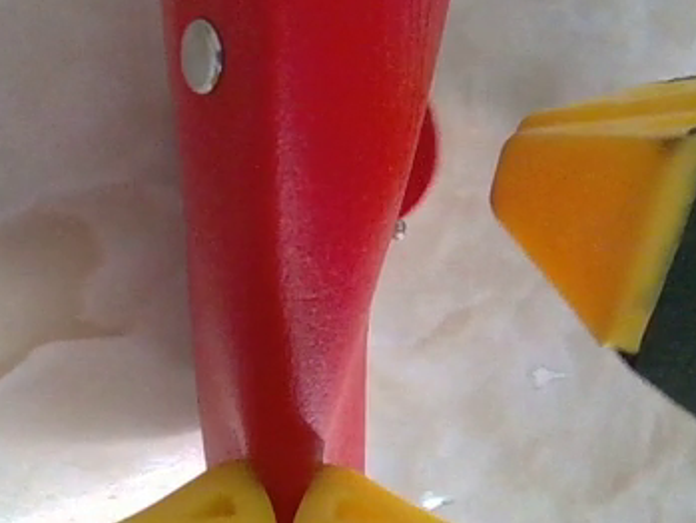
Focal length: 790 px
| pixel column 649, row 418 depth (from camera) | 0.283 m |
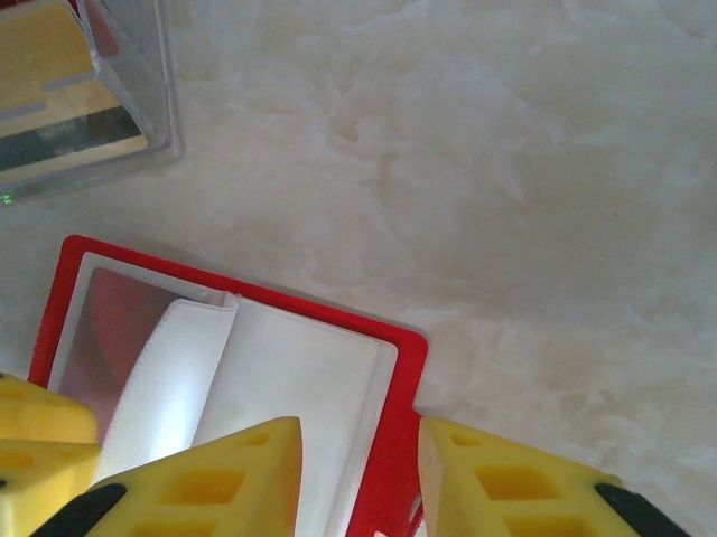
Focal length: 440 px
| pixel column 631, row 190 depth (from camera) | 0.163 m |
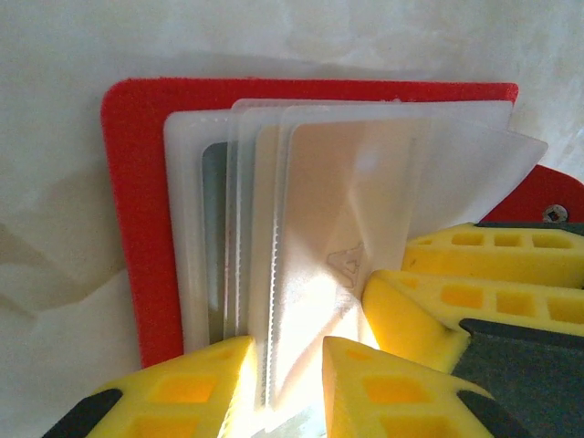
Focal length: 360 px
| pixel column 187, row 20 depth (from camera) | 0.068 m |
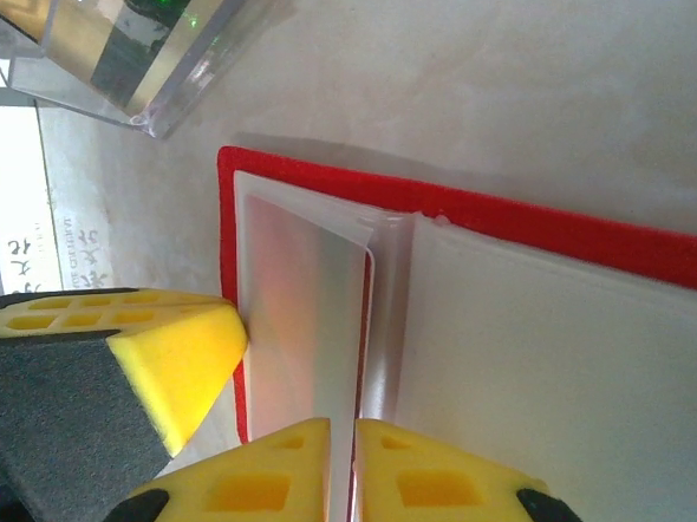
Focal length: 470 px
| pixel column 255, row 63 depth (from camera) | 0.123 m |
